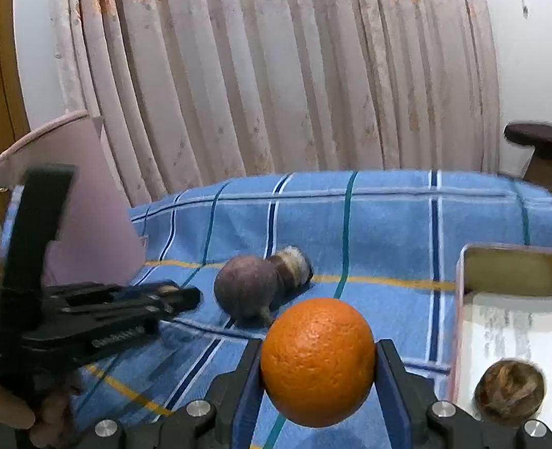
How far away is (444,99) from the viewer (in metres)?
1.551

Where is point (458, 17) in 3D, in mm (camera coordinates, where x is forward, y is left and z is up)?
(1395, -1023, 1314)

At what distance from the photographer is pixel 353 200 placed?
0.278 metres

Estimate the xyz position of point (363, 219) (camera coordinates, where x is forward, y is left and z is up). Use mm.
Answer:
(266, -74, 5)

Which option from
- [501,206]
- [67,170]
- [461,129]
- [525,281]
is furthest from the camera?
[461,129]

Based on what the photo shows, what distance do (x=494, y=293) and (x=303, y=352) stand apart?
178 mm

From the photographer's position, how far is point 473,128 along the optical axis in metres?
1.687

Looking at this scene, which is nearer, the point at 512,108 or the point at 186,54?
the point at 186,54

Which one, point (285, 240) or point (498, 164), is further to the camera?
point (498, 164)

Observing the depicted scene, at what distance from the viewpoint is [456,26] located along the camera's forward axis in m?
1.404

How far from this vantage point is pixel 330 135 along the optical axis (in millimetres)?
1224

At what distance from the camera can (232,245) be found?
1.082ft

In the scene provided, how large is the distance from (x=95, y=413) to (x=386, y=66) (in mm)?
1473

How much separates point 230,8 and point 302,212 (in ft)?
3.190

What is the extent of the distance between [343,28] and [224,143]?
66.3cm

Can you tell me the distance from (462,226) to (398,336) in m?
0.103

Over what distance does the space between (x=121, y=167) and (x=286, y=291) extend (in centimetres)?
79.4

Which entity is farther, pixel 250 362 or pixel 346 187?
pixel 346 187

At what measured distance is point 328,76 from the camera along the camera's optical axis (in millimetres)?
1158

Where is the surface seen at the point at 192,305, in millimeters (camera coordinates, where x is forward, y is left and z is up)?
(210, 58, -54)

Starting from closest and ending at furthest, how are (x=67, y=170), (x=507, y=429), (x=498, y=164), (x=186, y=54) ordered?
1. (x=507, y=429)
2. (x=67, y=170)
3. (x=186, y=54)
4. (x=498, y=164)

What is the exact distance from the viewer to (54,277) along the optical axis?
0.314 m

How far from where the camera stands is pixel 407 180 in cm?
26.5
